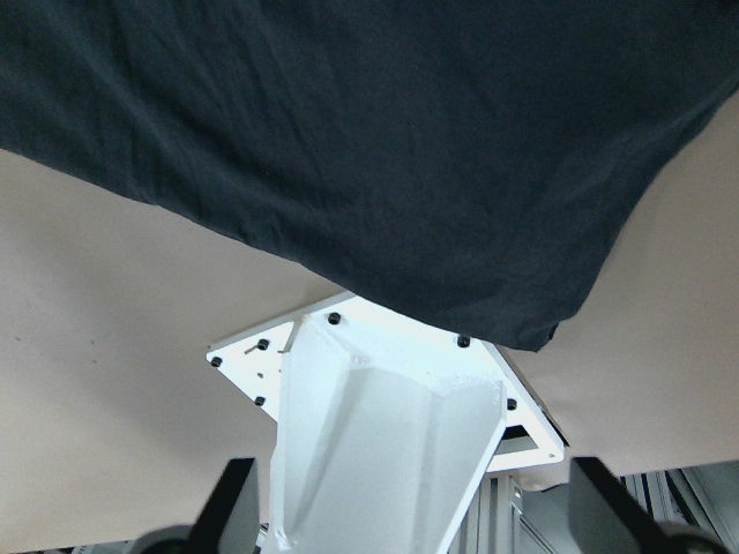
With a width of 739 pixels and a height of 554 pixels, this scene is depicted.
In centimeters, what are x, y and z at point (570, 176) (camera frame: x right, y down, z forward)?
(11.4, -5.7, 30.4)

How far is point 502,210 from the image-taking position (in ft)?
1.08

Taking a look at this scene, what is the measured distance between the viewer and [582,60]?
0.878 feet

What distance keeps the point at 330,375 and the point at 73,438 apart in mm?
420

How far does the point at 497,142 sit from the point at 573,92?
1.85 inches

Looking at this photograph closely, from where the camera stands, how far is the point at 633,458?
46.9 cm

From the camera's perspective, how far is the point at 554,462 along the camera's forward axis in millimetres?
501

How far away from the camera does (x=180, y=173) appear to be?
36.8 centimetres

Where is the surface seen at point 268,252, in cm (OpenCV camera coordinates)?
(-7.6, -1.7, 39.6)

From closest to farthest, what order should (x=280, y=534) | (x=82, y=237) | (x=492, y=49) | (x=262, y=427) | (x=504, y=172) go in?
1. (x=492, y=49)
2. (x=504, y=172)
3. (x=280, y=534)
4. (x=82, y=237)
5. (x=262, y=427)

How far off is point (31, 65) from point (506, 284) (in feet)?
1.10

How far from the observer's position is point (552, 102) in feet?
0.93

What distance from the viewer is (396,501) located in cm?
40.3

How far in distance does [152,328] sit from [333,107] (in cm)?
29.7

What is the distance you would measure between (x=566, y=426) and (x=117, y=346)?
1.412ft

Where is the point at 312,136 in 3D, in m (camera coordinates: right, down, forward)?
(-0.036, -0.086, 0.330)

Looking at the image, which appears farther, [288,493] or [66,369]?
[66,369]

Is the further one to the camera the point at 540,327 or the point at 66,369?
the point at 66,369

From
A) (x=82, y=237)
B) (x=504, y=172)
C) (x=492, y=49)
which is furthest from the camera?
(x=82, y=237)

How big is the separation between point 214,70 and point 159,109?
0.05m

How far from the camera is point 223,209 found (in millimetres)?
380

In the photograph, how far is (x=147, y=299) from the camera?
1.550 feet

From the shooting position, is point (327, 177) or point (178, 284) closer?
point (327, 177)
